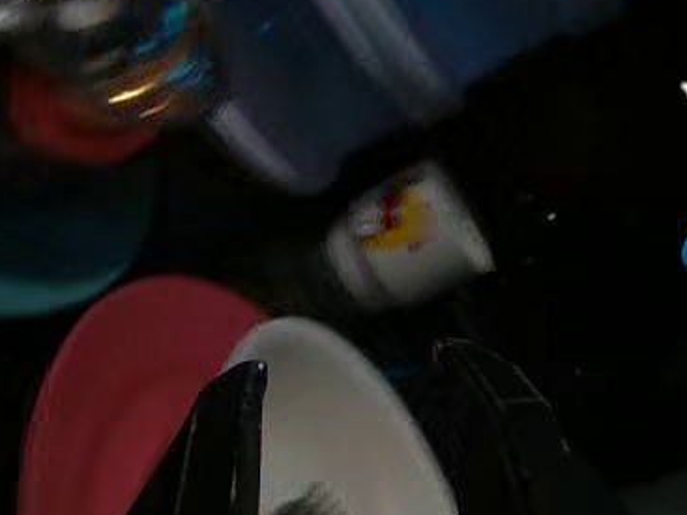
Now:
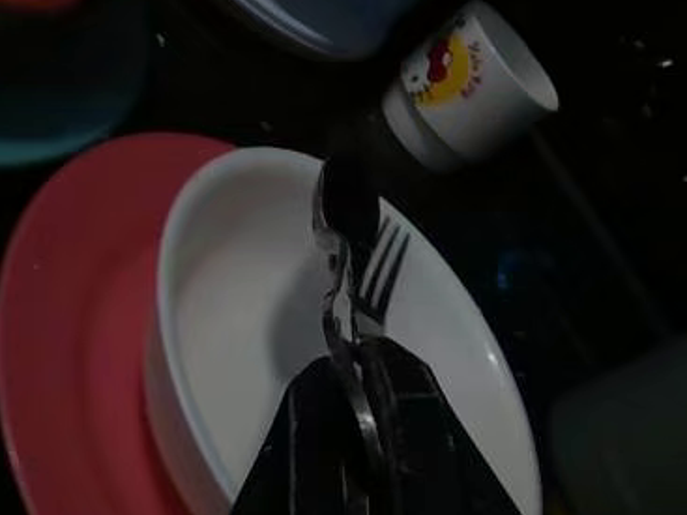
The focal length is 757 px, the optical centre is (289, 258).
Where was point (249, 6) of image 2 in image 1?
[221, 131]
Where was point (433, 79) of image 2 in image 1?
[382, 228]
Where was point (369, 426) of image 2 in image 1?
on the gripper
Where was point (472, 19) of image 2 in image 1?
[427, 180]
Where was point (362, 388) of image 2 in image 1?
on the gripper
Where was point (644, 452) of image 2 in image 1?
out of view
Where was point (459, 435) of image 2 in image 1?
on the gripper
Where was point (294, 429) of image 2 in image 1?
on the gripper
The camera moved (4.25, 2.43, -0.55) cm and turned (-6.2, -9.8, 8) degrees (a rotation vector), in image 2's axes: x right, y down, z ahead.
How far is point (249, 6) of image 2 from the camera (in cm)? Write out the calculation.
Match in image 1: (221, 131)
Lens distortion: small
Without the rotation = (221, 131) rotated by (6.2, 9.8, -8) degrees = (327, 47)
Shift in x = 327 - 249 = 78 px
Pixels from centre = 327 - 289 = 38 px
Depth = (focal length * move right - pixels from centre * move ahead) / shift = (757 * 4.25 - 38 * (-0.55)) / 78 = (3217.25 - (-20.9)) / 78 = 3238.15 / 78 = 41.5 cm
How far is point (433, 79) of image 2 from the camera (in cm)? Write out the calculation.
Match in image 1: (382, 228)
Lens distortion: small
Without the rotation = (382, 228) rotated by (6.2, 9.8, -8) degrees = (508, 120)
Shift in x = 508 - 433 = 75 px
Pixels from centre = 508 - 289 = 219 px
Depth = (focal length * move right - pixels from centre * move ahead) / shift = (757 * 4.25 - 219 * (-0.55)) / 75 = (3217.25 - (-120.45)) / 75 = 3337.7 / 75 = 44.5 cm
